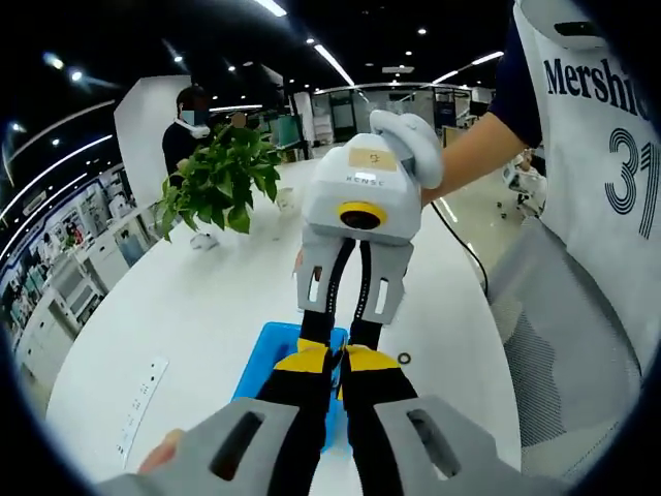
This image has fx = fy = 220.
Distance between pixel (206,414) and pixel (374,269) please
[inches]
12.7
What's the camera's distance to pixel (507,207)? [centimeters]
211.7
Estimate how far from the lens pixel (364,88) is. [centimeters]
494.4
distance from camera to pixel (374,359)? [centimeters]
9.5
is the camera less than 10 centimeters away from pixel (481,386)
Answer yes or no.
No.
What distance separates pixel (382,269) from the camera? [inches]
6.2
